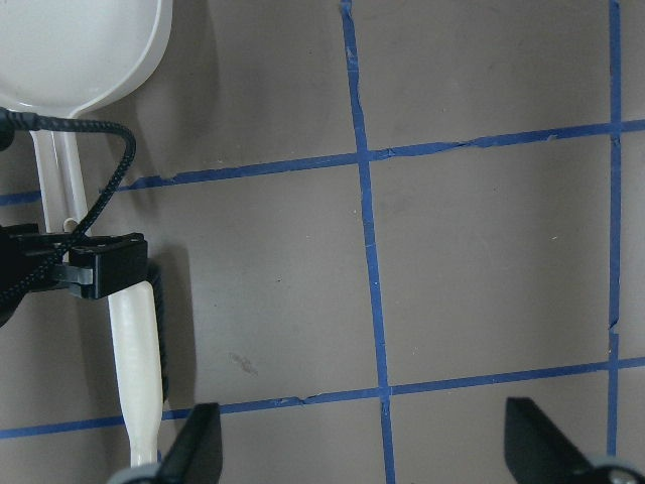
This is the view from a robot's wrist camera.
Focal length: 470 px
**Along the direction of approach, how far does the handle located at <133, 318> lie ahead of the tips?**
24.1 cm

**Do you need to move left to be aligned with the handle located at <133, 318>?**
yep

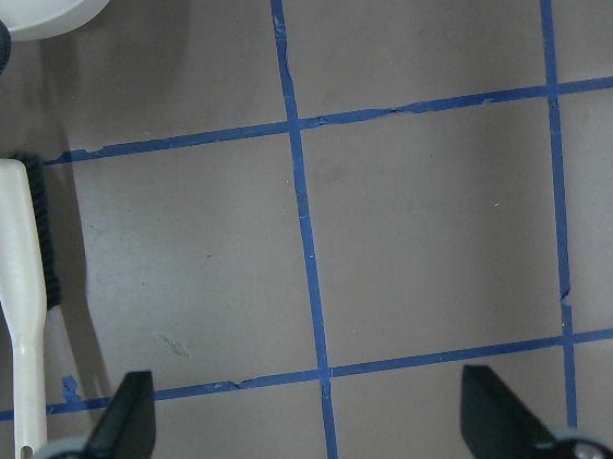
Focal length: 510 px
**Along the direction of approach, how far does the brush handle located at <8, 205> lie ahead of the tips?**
25.9 cm

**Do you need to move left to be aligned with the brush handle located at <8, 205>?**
yep

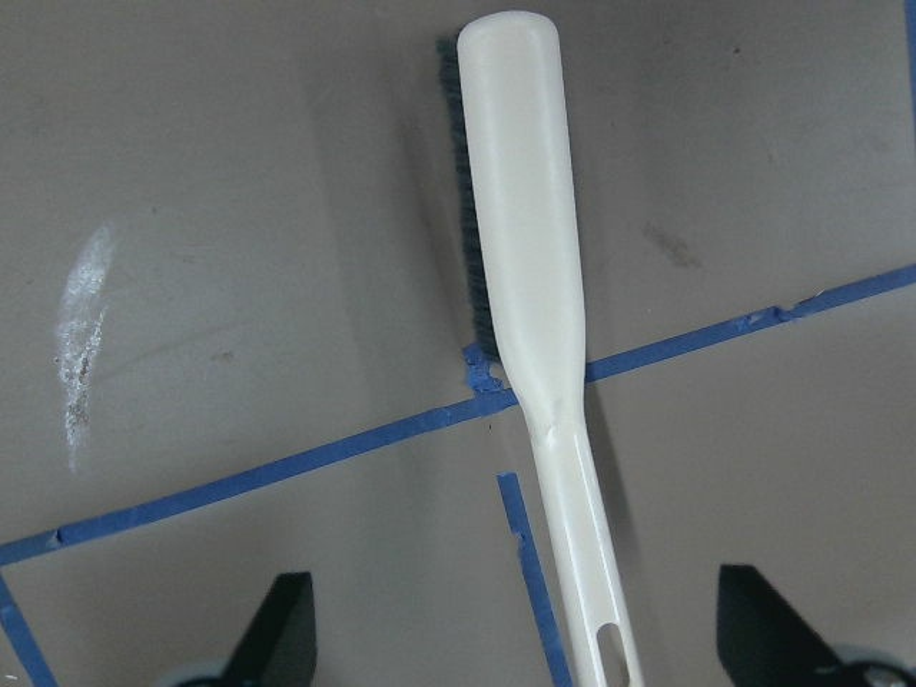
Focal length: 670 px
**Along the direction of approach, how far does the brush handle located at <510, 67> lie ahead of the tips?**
9.0 cm

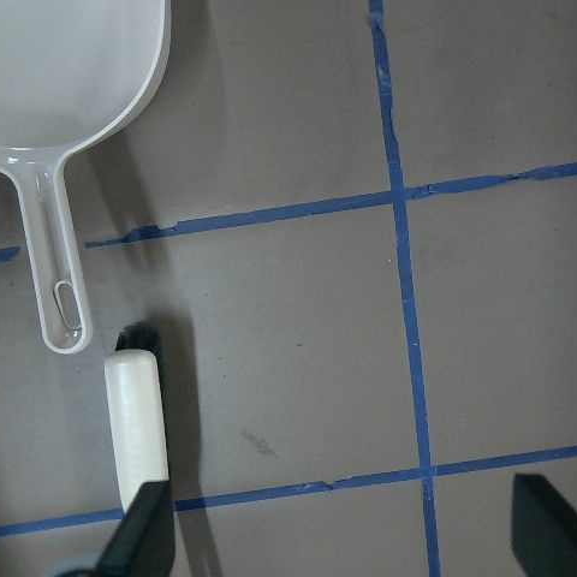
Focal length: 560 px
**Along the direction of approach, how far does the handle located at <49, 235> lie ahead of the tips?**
22.3 cm

